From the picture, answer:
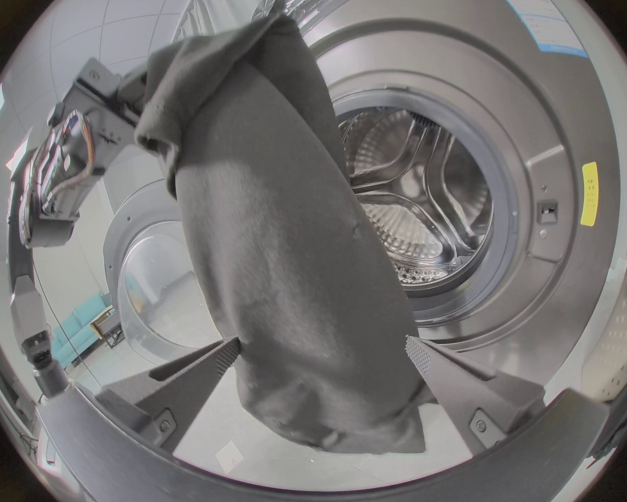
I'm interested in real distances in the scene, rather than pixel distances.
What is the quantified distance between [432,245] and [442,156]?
243mm

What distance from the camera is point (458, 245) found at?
0.394m

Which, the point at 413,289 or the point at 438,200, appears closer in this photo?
the point at 413,289

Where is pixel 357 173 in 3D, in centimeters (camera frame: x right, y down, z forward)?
(13.3, -23.5, 50.6)

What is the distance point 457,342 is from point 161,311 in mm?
578

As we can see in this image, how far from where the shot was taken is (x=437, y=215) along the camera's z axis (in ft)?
1.302

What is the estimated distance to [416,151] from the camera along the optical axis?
13.74 inches

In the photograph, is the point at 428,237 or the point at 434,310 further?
the point at 428,237

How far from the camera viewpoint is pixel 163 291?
31.6 cm

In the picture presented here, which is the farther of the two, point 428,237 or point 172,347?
point 428,237

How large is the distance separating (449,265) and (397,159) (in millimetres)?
330

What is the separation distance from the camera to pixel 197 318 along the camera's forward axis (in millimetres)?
354

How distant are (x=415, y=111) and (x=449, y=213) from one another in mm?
356

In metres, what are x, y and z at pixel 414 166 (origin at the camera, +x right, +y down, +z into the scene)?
(0.245, -0.208, 0.372)

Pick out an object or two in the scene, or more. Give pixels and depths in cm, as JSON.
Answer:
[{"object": "drum", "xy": [414, 212], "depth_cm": 44.1}]

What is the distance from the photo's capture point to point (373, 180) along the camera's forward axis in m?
0.476

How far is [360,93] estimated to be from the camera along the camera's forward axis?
141mm

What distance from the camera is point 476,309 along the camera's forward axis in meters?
0.167
